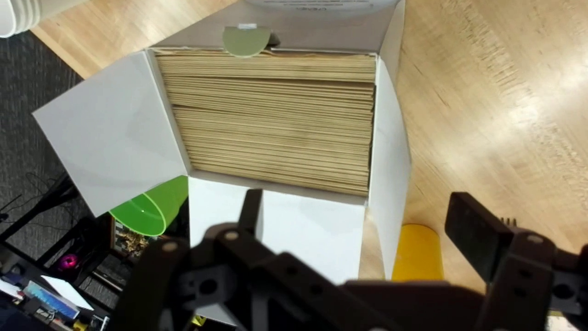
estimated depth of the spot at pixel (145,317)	79 millimetres.
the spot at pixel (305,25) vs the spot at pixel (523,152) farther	The spot at pixel (523,152).
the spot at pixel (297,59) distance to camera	205 millimetres.
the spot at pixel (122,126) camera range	243 millimetres.
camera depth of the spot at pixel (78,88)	212 millimetres.
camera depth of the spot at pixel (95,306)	1739 millimetres.
